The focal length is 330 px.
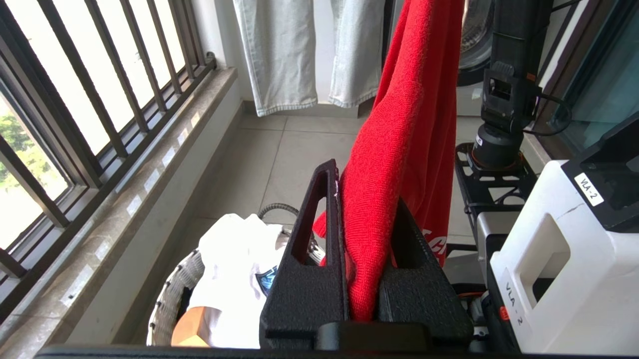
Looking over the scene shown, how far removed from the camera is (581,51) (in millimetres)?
1307

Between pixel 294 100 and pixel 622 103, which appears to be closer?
pixel 294 100

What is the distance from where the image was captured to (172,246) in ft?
3.430

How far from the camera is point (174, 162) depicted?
3.318 feet

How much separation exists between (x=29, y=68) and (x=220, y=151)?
30.56 inches

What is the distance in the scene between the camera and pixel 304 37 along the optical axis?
2.754 ft

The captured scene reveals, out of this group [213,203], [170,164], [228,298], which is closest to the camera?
[228,298]

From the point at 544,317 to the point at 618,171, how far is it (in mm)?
191

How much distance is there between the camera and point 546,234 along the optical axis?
0.404 metres

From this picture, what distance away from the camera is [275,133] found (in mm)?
1543

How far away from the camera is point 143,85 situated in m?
1.033

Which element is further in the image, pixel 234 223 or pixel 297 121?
pixel 297 121

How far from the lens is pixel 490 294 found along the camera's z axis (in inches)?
21.48

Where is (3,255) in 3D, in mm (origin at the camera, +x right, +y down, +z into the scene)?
(-585, 134, 593)

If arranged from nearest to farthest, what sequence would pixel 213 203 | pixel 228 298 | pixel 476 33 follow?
pixel 228 298 → pixel 213 203 → pixel 476 33

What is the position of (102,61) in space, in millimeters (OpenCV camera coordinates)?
(-579, -323, 853)

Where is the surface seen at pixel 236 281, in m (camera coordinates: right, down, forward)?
(-0.159, 0.187, 0.612)

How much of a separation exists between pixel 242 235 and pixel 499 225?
0.492 m

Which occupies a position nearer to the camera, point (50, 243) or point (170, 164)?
point (50, 243)

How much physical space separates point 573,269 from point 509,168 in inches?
13.51

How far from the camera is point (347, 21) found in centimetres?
80.9

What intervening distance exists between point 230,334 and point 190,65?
3.548 feet

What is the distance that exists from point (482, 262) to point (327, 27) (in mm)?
689
